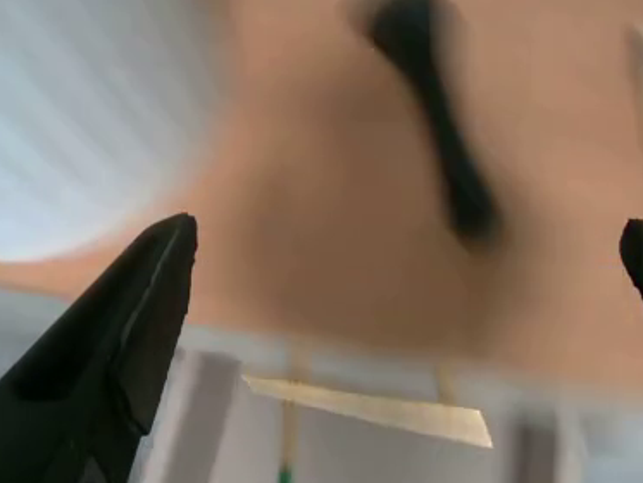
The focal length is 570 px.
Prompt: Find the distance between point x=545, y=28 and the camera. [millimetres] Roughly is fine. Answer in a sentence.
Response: The distance between the lens and point x=545, y=28 is 301 mm.

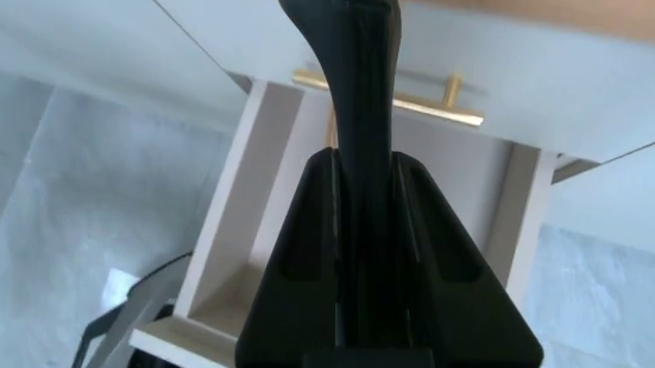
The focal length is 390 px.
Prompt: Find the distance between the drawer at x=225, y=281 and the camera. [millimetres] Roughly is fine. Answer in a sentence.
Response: The distance between the lens and the drawer at x=225, y=281 is 516 mm.

